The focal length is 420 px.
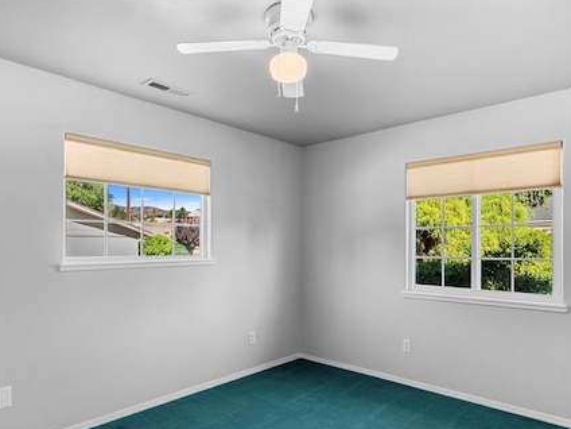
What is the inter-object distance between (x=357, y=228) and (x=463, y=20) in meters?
2.45

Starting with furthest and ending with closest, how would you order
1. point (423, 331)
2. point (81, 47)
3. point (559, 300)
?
point (423, 331) → point (559, 300) → point (81, 47)

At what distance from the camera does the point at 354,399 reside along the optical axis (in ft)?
11.6

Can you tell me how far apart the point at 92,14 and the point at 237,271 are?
2.58 m

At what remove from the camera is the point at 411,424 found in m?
3.05

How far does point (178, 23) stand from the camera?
226cm

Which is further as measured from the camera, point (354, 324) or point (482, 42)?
point (354, 324)

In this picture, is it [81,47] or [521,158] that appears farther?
[521,158]

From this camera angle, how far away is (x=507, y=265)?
137 inches

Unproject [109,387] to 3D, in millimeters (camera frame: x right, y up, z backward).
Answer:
(-1310, -1297, -3168)

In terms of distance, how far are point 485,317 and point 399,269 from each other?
87 centimetres

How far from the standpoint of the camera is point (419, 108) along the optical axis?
11.7ft

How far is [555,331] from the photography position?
307cm

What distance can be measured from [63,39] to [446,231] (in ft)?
10.7

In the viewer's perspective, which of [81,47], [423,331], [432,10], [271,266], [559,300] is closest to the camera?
[432,10]

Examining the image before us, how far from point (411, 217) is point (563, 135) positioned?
1411 millimetres

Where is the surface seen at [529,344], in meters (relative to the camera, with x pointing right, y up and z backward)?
(1.89, -1.00, -3.18)

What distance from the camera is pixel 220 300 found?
13.1ft

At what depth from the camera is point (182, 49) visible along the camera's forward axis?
195 centimetres

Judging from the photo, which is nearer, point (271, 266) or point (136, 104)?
point (136, 104)

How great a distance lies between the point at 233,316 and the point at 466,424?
7.21 ft

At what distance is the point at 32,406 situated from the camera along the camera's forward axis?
277 centimetres

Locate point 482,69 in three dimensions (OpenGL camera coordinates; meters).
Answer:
(1.31, 0.95, -2.78)
